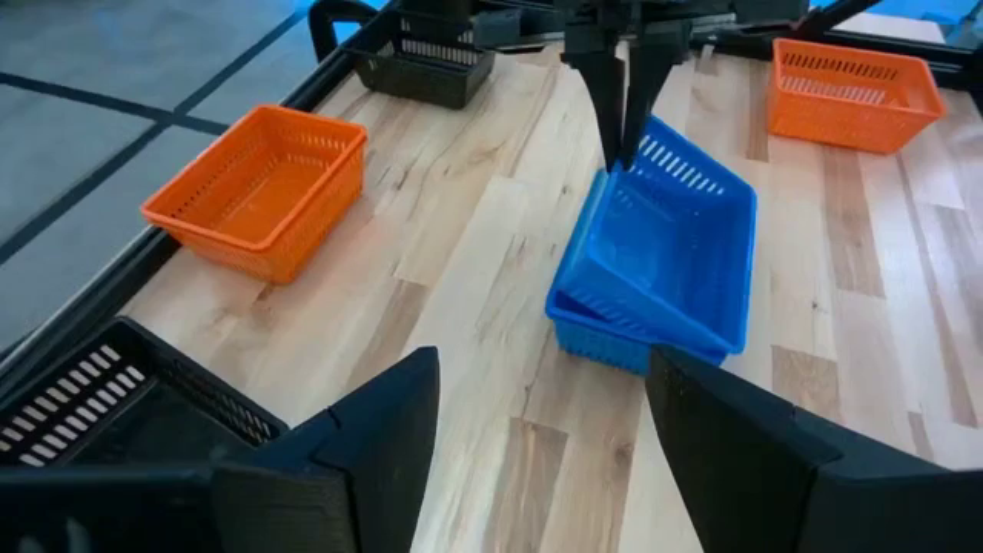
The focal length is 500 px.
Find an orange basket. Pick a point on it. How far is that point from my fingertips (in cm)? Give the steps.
Where the fingertips would meet: pixel (542, 369), depth ≈ 11.0 cm
Orange basket: pixel (257, 198), depth ≈ 45.7 cm
Ahead = object depth - fingertip depth = 45.7 - 11.0 = 34.7 cm
Right of the fingertips ≈ -23.0 cm
Down from the fingertips ≈ -9.6 cm
Total distance = √(ahead² + right² + down²) = √(34.7² + (-23.0)² + (-9.6)²) = 42.7 cm
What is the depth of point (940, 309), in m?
0.397
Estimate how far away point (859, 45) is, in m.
0.632
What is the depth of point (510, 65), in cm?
62.0
